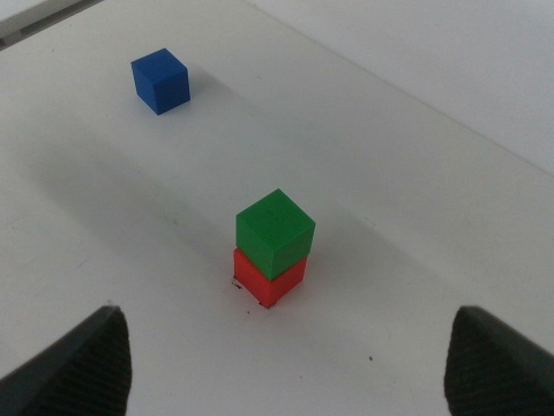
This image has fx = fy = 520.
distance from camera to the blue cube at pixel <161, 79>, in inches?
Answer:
It's about 24.2 in away.
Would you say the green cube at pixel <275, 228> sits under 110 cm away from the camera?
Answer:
yes
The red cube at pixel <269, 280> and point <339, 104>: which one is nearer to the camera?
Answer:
That's the red cube at pixel <269, 280>.
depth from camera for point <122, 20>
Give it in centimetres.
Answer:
Depth: 75.1 cm.
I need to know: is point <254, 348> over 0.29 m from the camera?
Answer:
yes
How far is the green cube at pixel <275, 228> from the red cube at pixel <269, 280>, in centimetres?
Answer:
Roughly 5.6 cm.
